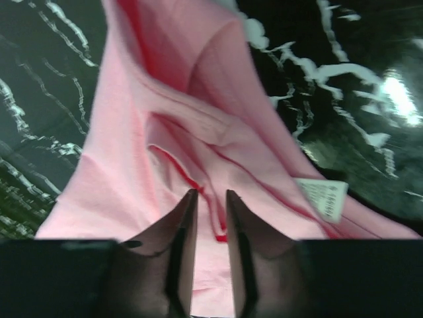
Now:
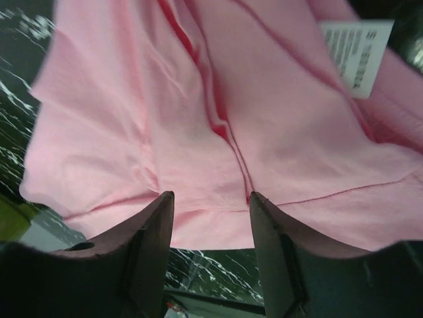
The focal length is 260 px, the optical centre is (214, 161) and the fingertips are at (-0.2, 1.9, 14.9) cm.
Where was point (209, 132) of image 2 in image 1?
[213, 239]
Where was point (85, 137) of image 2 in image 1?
[100, 224]
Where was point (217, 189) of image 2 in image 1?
[222, 274]
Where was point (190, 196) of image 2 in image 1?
[198, 278]
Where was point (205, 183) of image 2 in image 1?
[211, 268]
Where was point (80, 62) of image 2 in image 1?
[101, 176]
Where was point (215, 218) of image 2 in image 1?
[221, 293]
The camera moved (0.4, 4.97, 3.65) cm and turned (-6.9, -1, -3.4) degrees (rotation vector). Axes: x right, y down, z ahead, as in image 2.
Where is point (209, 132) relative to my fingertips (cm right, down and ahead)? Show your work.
Match in image 1: (213, 239)
Lens distortion: small
With the camera's turn undone = (213, 239) rotated by (6.9, 1, 3.4) degrees = (214, 206)
Parallax in y = 206 − 132 = 74 px
Pixels from centre = 206 − 161 = 45 px
Depth = (focal length × move down − pixels from centre × move ahead) / parallax = (260 × 4.97 − 45 × 3.65) / 74 = (1292.2 − 164.25) / 74 = 1127.95 / 74 = 15.2 cm
Right of the camera = (x − centre x) × depth / focal length = (209 − 214) × 15.2 / 260 = -0.3 cm
Down from the camera = (y − centre y) × depth / focal length = (132 − 161) × 15.2 / 260 = -1.7 cm
Offset = (right, down, depth) − fingertips = (-0.3, -1.7, 15.2) − (-0.2, 1.9, 14.9) = (-0.1, -3.6, 0.3) cm
Is that point where the fingertips would close? no
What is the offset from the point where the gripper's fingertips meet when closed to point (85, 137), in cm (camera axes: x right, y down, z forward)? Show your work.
Match in image 1: (100, 224)
Lens distortion: small
With the camera's turn undone = (100, 224) rotated by (6.9, 1, 3.4) degrees = (105, 185)
Parallax in y = 185 − 137 = 48 px
Pixels from centre = 185 − 161 = 24 px
Depth = (focal length × move down − pixels from centre × move ahead) / parallax = (260 × 4.97 − 24 × 3.65) / 48 = (1292.2 − 87.6) / 48 = 1204.6 / 48 = 25.1 cm
Right of the camera = (x − centre x) × depth / focal length = (85 − 214) × 25.1 / 260 = -12.5 cm
Down from the camera = (y − centre y) × depth / focal length = (137 − 161) × 25.1 / 260 = -2.3 cm
Offset = (right, down, depth) − fingertips = (-12.5, -2.3, 25.1) − (-0.2, 1.9, 14.9) = (-12.3, -4.2, 10.2) cm
Is that point where the fingertips would close? no
